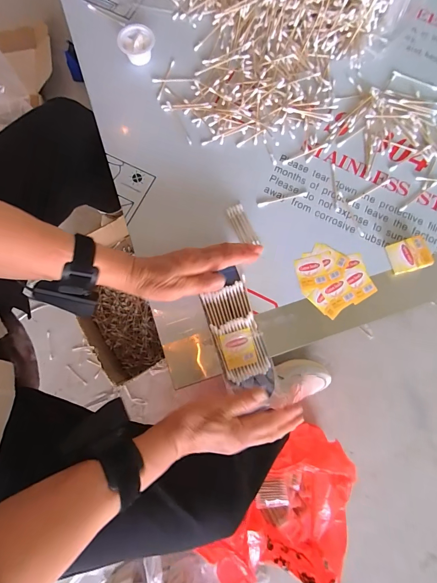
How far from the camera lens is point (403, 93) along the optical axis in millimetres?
473

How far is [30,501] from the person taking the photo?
26.8 cm

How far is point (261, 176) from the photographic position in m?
0.45

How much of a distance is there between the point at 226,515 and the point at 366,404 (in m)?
0.60

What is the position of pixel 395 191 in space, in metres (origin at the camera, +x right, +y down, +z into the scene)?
(0.256, -0.145, 0.454)

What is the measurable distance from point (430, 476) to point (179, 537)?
78.7 cm

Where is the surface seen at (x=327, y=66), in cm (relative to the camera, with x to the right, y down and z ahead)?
(17.1, -35.3, 47.5)

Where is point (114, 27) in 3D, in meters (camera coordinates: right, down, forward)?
(-0.165, -0.419, 0.467)

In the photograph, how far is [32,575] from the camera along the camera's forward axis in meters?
0.23

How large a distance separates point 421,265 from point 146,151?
41.1cm

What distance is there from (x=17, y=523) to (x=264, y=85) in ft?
1.89

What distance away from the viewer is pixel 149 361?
80.4 cm

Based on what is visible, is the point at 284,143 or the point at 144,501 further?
the point at 284,143

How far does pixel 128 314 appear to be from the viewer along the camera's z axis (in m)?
0.80

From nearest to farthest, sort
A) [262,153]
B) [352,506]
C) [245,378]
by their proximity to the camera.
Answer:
[245,378]
[262,153]
[352,506]

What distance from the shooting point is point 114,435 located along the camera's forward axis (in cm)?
33.0

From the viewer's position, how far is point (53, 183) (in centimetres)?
55.2

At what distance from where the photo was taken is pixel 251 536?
2.133 ft

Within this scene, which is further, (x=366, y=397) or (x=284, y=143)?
(x=366, y=397)

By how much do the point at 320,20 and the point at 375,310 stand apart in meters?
0.43

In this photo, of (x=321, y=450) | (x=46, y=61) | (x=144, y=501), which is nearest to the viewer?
(x=144, y=501)

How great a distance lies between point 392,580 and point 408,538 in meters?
0.10

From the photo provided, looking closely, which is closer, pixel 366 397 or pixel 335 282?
pixel 335 282
